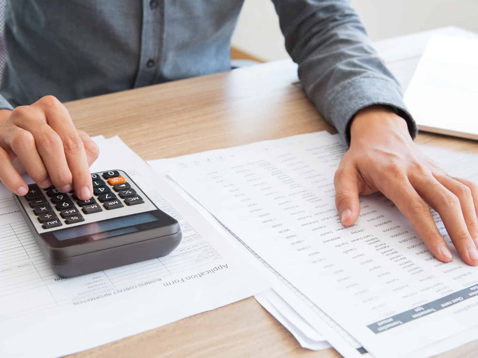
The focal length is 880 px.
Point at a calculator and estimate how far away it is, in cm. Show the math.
Position in the image: (98, 225)
Endpoints: (27, 221), (180, 229)
Apparent size = √((180 - 27)² + (229 - 221)²) = 153 px
Real size ≈ 11.5 cm
Depth = focal length · real size / apparent size = 880 · 11.5 / 153 = 66.1 cm
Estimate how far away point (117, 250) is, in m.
0.64
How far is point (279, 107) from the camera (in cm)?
95.4
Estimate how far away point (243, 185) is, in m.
0.77
